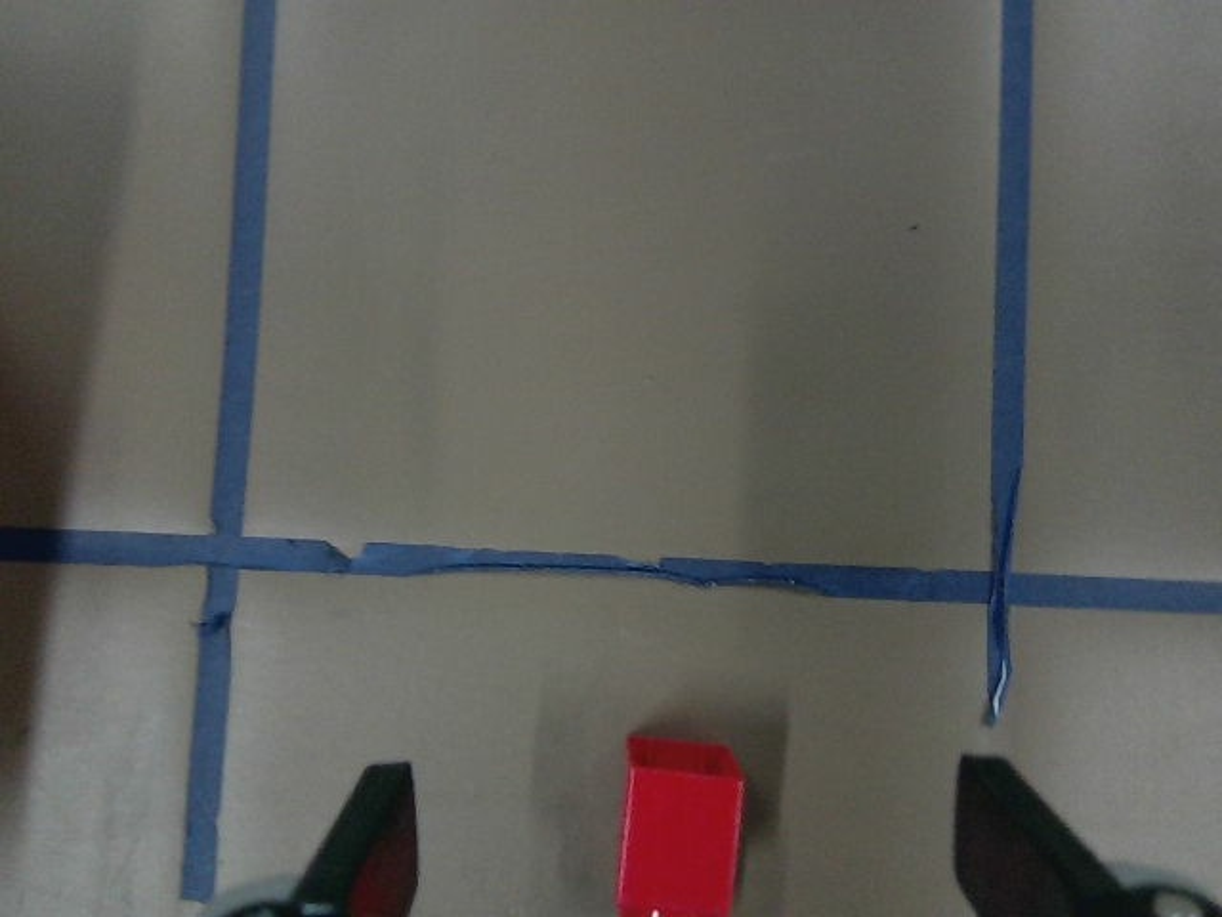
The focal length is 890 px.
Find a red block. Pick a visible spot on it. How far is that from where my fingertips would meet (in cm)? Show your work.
Where the fingertips would meet: at (680, 778), depth: about 16.0 cm
Red block: at (684, 784), depth: about 23.5 cm
Forward = object depth - fingertip depth = 23.5 - 16.0 = 7.5 cm
Right of the fingertips: about 0.7 cm
Down from the fingertips: about 2.8 cm
Distance = sqrt(forward^2 + right^2 + down^2) = sqrt(7.5^2 + 0.7^2 + 2.8^2) = 8.0 cm
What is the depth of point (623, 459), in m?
0.270
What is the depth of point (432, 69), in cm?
27.4
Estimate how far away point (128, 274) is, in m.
0.270
